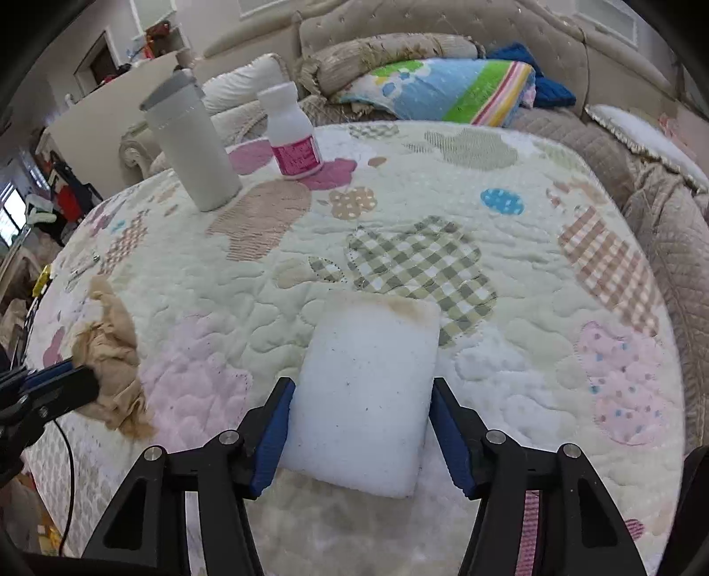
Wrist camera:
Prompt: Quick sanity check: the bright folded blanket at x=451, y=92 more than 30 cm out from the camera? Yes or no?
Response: yes

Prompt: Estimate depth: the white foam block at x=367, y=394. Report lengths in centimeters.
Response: ~9.8 cm

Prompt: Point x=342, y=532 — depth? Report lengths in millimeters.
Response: ~103 mm

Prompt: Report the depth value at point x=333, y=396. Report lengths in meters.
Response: ~0.099 m

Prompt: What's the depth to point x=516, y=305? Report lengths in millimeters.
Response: ~151 mm

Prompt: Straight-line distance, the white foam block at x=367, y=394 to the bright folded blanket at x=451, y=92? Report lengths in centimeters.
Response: ~85.1 cm

